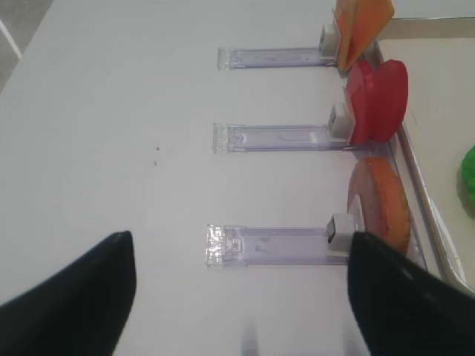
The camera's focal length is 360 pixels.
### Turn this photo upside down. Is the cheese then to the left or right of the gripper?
left

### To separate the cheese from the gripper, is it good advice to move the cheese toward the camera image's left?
no

